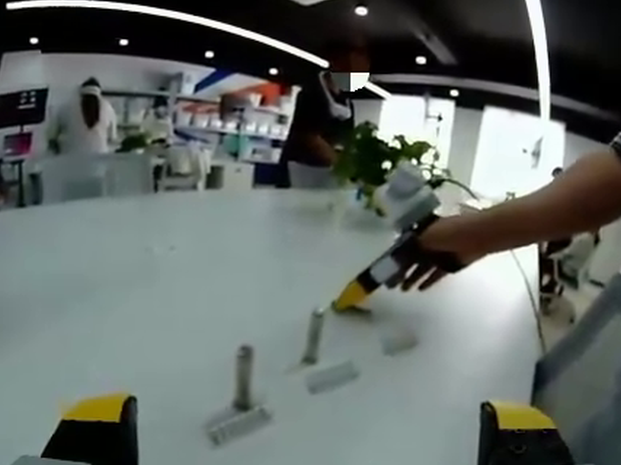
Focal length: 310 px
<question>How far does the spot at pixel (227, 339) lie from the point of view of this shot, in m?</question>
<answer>0.299 m</answer>
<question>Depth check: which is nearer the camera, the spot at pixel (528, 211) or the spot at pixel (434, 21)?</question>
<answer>The spot at pixel (528, 211)</answer>
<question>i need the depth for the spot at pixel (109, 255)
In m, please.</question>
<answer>0.457 m</answer>
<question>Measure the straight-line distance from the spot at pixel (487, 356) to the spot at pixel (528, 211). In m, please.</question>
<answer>0.185 m</answer>
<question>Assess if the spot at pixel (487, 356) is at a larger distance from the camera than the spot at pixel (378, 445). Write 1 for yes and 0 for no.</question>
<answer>1</answer>
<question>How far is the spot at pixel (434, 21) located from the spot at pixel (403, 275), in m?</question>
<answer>4.000 m</answer>
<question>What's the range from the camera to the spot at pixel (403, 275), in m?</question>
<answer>0.345 m</answer>
